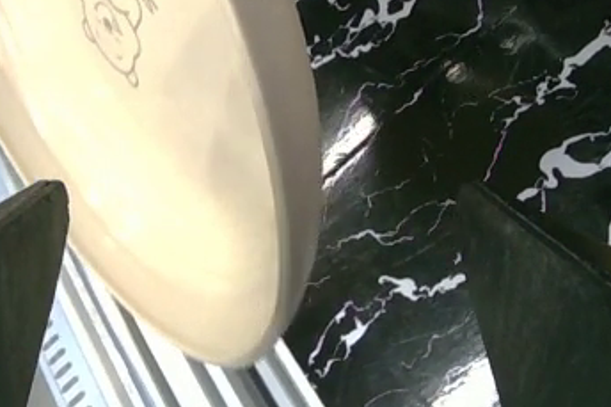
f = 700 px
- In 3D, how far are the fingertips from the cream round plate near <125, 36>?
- 7cm, roughly.
